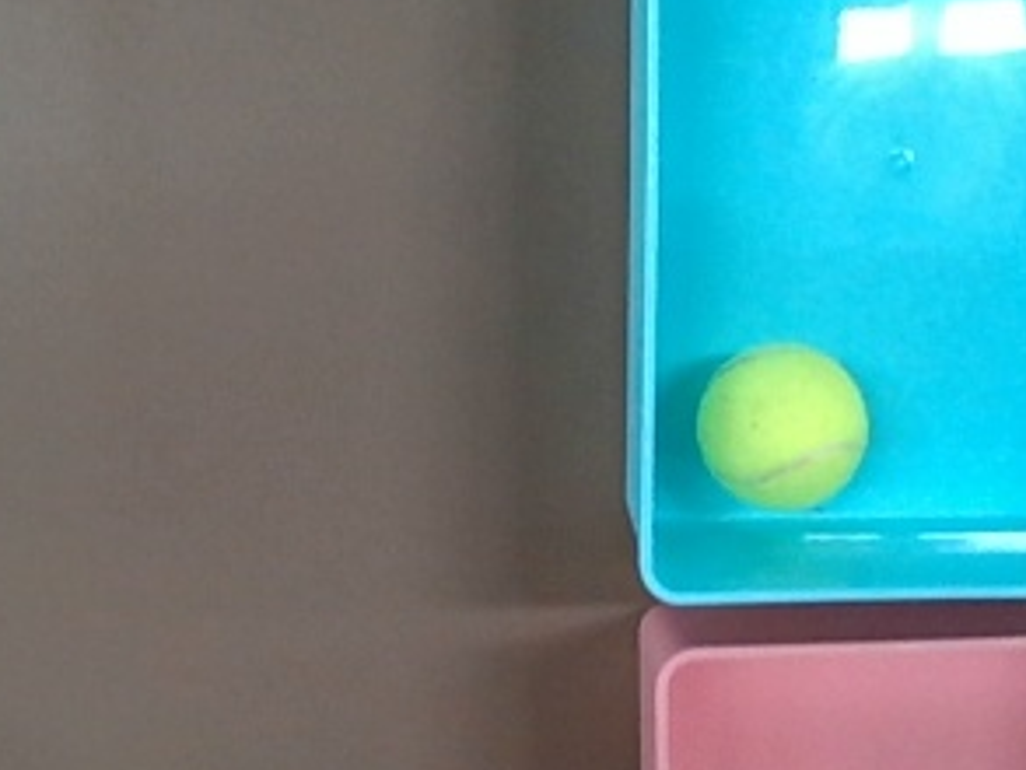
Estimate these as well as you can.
How wide does the hand have to open to take the ball? about 64 millimetres
Camera-to-ball range? about 519 millimetres
